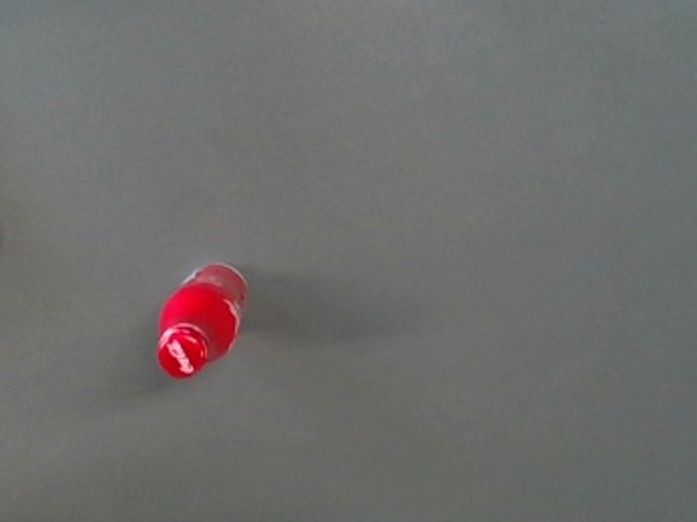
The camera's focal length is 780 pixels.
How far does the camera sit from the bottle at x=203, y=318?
About 46.3cm
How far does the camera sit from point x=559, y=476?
About 63.7cm
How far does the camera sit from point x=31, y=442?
About 59.8cm
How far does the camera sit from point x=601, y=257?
About 61.5cm
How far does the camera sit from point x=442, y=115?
About 59.1cm
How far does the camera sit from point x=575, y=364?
About 62.6cm
